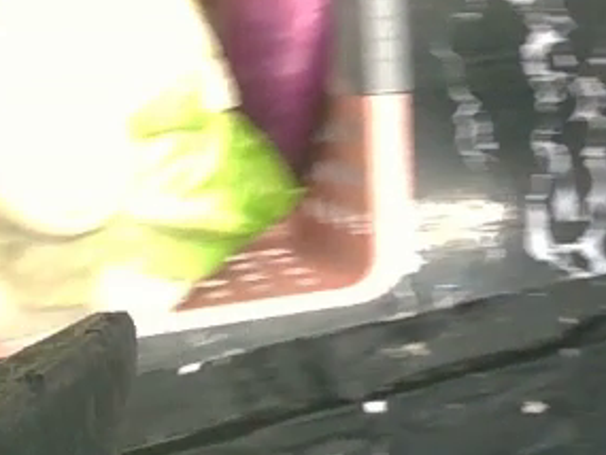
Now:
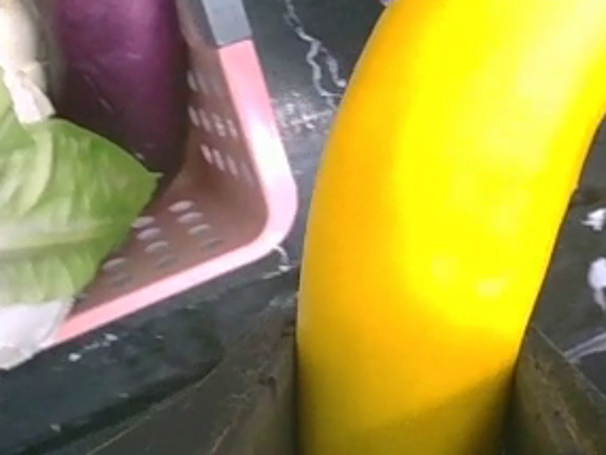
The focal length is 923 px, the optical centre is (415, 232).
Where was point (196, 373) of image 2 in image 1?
[302, 406]
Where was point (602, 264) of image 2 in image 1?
out of view
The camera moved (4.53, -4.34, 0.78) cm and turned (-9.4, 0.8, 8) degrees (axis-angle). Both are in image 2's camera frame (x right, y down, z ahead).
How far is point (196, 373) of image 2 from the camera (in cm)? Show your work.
Same point in image 1: (302, 406)
Lens distortion: small
Corrected for the turn = (302, 406) rotated by (9.4, -0.8, -8) degrees = (306, 268)
Shift in x = 306 - 196 = 110 px
Pixels from centre = 306 - 415 = -109 px
Depth = (focal length * move right - pixels from centre * move ahead) / shift = (923 * 4.53 - (-109) * 0.78) / 110 = (4181.19 - (-85.02)) / 110 = 4266.21 / 110 = 38.8 cm
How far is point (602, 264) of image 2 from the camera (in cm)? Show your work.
Same point in image 1: out of view, so can't triangulate
Depth ~ 45.5 cm
